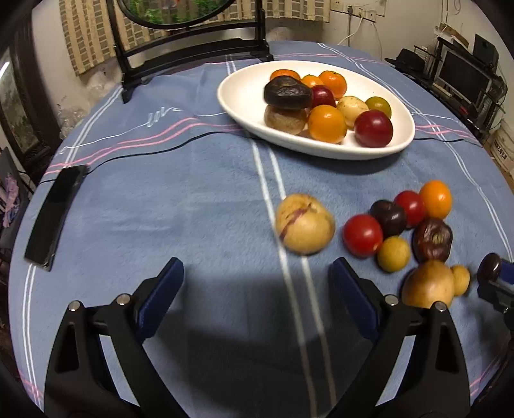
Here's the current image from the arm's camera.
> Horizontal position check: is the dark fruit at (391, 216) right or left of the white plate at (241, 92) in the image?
Right
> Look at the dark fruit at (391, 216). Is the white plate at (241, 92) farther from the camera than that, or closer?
Farther
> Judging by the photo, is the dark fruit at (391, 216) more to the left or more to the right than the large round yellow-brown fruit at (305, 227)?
Right
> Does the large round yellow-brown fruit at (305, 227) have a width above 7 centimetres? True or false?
False
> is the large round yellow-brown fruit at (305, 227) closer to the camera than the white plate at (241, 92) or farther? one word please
Closer
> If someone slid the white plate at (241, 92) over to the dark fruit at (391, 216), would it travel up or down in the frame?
Down
